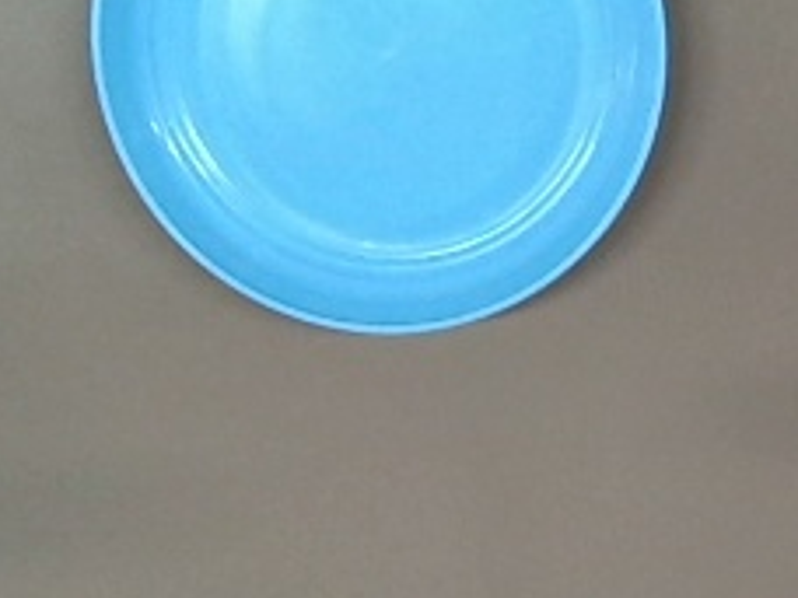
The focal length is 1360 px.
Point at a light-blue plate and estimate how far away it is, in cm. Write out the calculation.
Position in the image: (379, 15)
Endpoints: (92, 41), (663, 41)
Apparent span = 663 - 92 = 571 px
Actual span ≈ 19.9 cm
Depth = focal length · actual span / apparent span = 1360 · 19.9 / 571 = 47.4 cm
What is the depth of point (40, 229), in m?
0.52
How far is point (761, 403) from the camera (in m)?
0.53
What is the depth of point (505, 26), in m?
0.48
